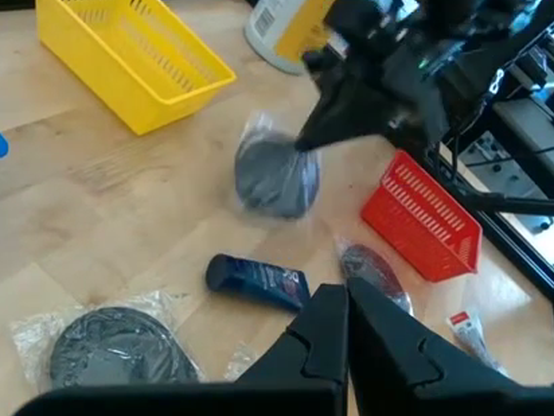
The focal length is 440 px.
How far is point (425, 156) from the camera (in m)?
0.71
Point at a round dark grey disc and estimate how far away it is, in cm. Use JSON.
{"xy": [117, 348], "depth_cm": 26.3}
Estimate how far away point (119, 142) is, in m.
0.37
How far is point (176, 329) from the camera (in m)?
0.30
